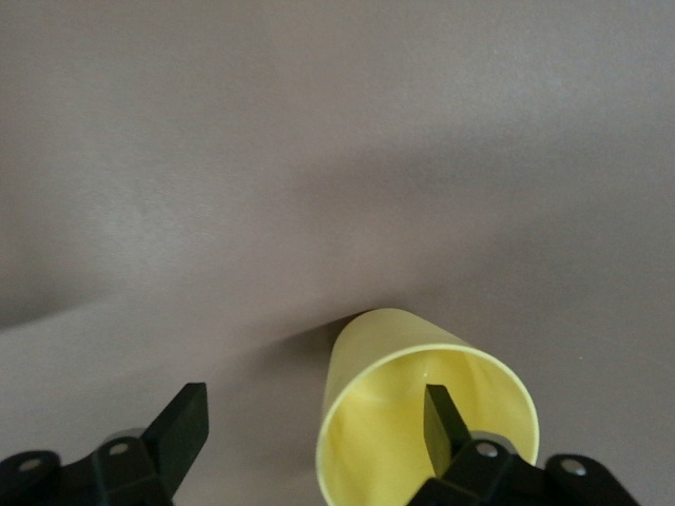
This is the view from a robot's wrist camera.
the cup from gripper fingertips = 0.037 m
